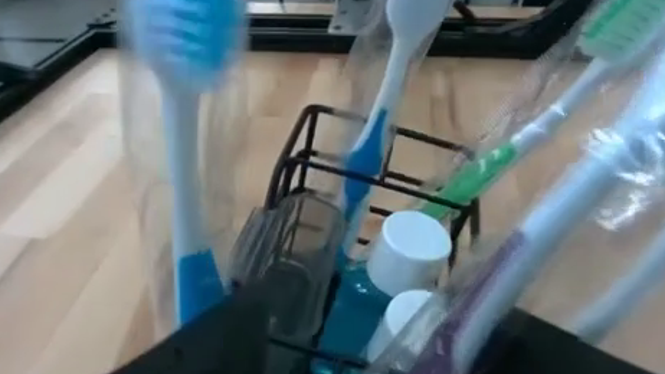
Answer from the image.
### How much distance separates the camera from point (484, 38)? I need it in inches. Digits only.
20.3

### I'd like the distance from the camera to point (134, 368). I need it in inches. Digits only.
2.5

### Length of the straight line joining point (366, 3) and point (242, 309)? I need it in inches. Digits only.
19.2

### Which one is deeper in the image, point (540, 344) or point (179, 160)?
point (179, 160)

